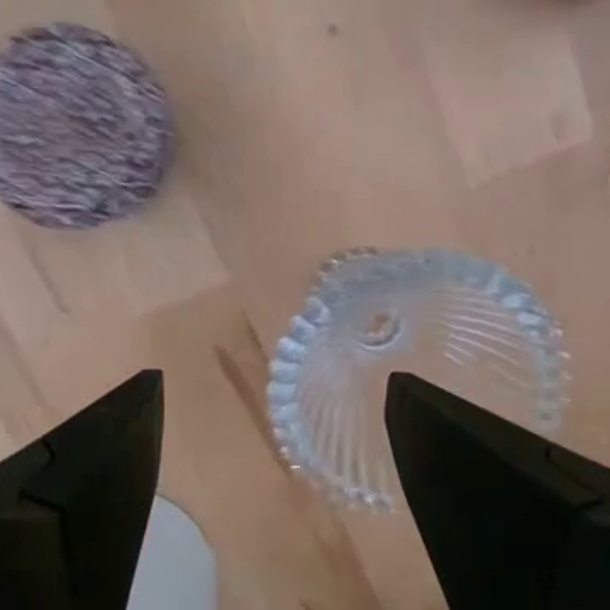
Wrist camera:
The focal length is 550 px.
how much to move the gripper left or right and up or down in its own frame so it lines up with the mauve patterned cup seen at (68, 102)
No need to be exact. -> 6 centimeters to the left, 6 centimeters up
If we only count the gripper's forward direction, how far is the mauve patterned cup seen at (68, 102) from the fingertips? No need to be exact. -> Around 8 centimeters
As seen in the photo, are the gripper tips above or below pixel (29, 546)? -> Above
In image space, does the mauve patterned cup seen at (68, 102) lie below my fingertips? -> No
